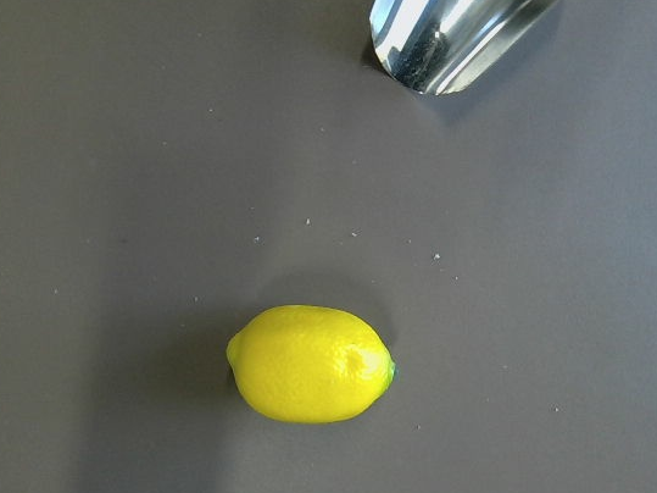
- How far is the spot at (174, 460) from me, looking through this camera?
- 35.0 centimetres
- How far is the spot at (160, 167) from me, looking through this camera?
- 34.1 centimetres
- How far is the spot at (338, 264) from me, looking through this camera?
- 34.3 centimetres
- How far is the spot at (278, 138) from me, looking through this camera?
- 34.0 centimetres
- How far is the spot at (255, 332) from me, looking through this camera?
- 30.1 centimetres
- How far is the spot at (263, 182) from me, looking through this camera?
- 34.1 centimetres
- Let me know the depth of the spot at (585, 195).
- 33.9 centimetres
